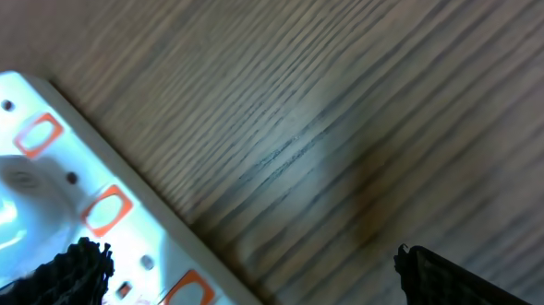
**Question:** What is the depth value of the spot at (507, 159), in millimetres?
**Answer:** 124 mm

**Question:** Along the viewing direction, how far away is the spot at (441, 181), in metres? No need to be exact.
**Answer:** 0.13 m

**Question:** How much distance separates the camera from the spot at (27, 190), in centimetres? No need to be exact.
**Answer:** 12 cm

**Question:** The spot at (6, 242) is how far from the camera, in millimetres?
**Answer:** 109 mm

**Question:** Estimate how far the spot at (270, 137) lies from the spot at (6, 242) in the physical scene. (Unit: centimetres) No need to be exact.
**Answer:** 11 cm

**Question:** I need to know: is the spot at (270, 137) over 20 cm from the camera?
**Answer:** No

